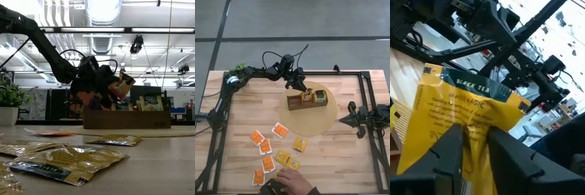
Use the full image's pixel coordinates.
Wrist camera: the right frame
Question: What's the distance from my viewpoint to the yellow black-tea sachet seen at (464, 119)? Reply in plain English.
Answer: The camera is separated from the yellow black-tea sachet seen at (464, 119) by 10.3 centimetres.

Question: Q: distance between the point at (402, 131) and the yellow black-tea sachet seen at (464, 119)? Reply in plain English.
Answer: The distance of the point at (402, 131) from the yellow black-tea sachet seen at (464, 119) is about 21.2 centimetres.

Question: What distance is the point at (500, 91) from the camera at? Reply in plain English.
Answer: The range from the camera to the point at (500, 91) is 10.5 centimetres.

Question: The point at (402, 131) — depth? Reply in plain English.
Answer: The estimated depth of the point at (402, 131) from the camera is 28.1 centimetres.

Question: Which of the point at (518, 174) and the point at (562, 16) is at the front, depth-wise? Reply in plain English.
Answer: Of the point at (518, 174) and the point at (562, 16), nearest the camera position is the point at (518, 174).

